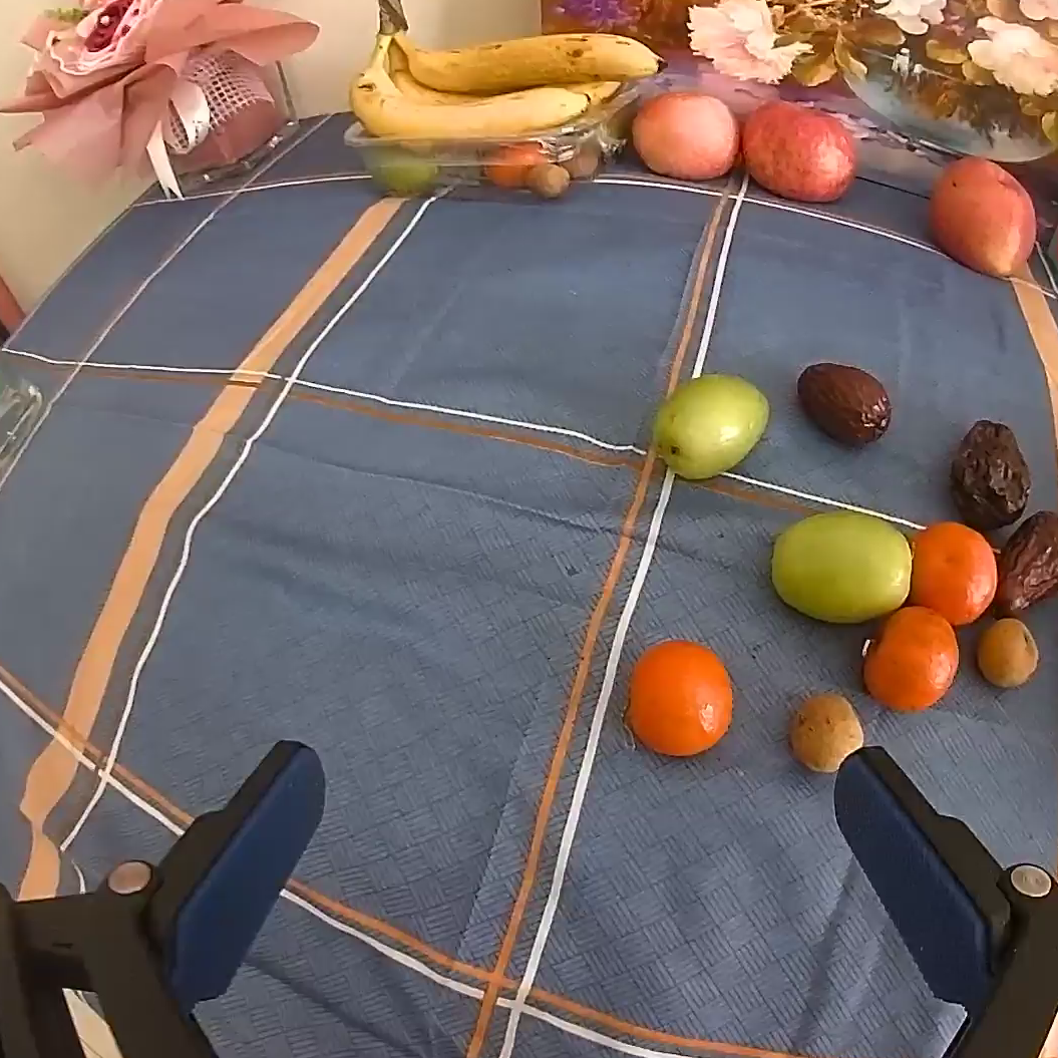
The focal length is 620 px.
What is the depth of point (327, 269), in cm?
32.9
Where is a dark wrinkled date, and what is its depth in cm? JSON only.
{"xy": [1034, 563], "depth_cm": 18.8}
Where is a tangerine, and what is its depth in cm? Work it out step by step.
Pixel: (677, 712)
Edge pixels: (674, 756), (685, 641)
Span in the image = √((685 - 674)² + (756 - 641)²) = 116 px
Real span ≈ 3.5 cm
Depth = focal length · real span / span in the image = 620 · 3.5 / 116 = 18.7 cm
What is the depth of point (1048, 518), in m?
0.191
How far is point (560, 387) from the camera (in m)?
0.266
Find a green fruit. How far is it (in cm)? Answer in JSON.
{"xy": [839, 568], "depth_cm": 18.9}
